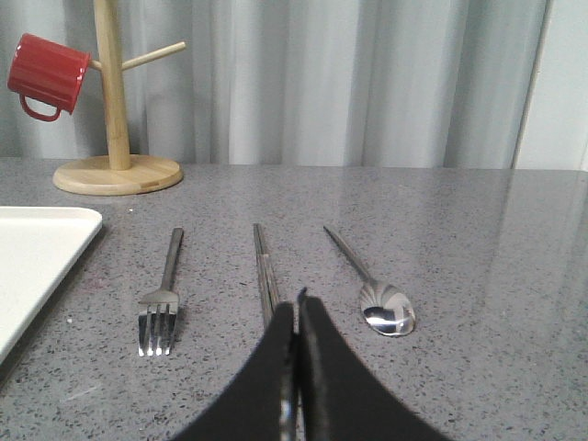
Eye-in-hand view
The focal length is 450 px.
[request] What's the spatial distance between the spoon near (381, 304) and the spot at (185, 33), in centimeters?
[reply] 47.2 cm
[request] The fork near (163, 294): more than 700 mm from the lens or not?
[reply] no
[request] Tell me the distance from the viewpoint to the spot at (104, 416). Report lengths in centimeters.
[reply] 22.1 cm
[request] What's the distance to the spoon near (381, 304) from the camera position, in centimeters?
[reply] 30.9 cm
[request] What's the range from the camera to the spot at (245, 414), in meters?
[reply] 0.068 m
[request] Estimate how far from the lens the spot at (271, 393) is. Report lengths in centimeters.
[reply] 7.3 cm
